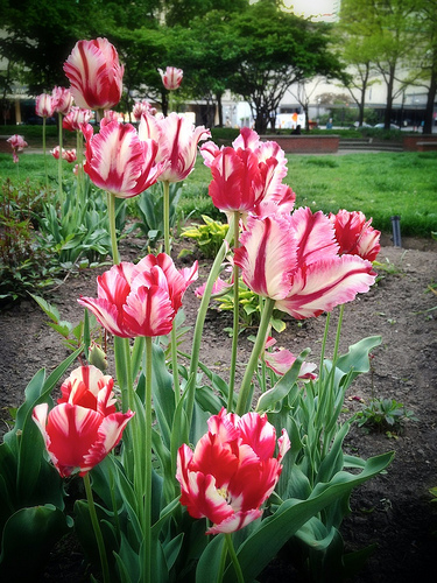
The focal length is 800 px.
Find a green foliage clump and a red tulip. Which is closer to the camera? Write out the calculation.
Green foliage clump: pixel (385, 415), depth ≈ 148.8 cm
Red tulip: pixel (300, 264), depth ≈ 75.2 cm
Depths: 75.2 < 148.8
Closer: red tulip
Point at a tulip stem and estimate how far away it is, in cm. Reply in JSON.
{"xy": [169, 251], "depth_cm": 92.2}
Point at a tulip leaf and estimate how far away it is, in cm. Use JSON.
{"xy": [282, 386], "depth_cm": 85.6}
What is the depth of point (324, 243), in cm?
75.6
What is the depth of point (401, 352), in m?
1.930
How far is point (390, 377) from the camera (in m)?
1.773
